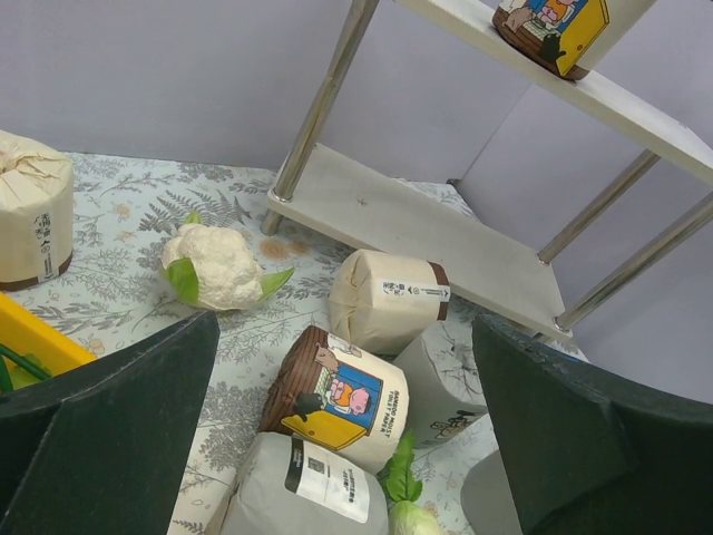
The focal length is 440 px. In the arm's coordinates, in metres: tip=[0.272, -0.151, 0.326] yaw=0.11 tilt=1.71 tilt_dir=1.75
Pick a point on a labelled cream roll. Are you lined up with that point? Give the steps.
Labelled cream roll: pixel (384, 295)
Where the gripper would land if lowered vertically: below the picture
Offset right in the picture: about 0.134 m
Offset up in the picture: about 0.244 m
Picture right, in the arm's axes = (cos(yaw), sin(yaw)) = (cos(0.11), sin(0.11)) = (0.994, 0.110)
Picture up, in the arm's axes = (-sin(yaw), cos(yaw)) = (-0.110, 0.994)
Move = offset right * picture right + offset up * picture up = 0.134 * (0.994, 0.110) + 0.244 * (-0.110, 0.994) = (0.106, 0.257) m
New position = tip + move = (0.272, -0.151) + (0.106, 0.257) = (0.378, 0.106) m
Distance to move = sqrt(0.106^2 + 0.257^2) = 0.278 m
Lined up (within 0.02 m)? 0.278 >= 0.02, so no
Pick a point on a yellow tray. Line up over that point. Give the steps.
Yellow tray: pixel (26, 333)
Where the gripper would land if lowered vertically: below the picture
Offset right in the picture: about -0.166 m
Offset up in the picture: about 0.122 m
Picture right, in the arm's axes = (cos(yaw), sin(yaw)) = (cos(0.11), sin(0.11)) = (0.994, 0.110)
Picture up, in the arm's axes = (-sin(yaw), cos(yaw)) = (-0.110, 0.994)
Move = offset right * picture right + offset up * picture up = -0.166 * (0.994, 0.110) + 0.122 * (-0.110, 0.994) = (-0.178, 0.103) m
New position = tip + move = (0.272, -0.151) + (-0.178, 0.103) = (0.094, -0.048) m
Distance to move = sqrt((-0.178)^2 + 0.103^2) = 0.206 m
Lined up before moving (within 0.02 m)? 0.206 >= 0.02, so no
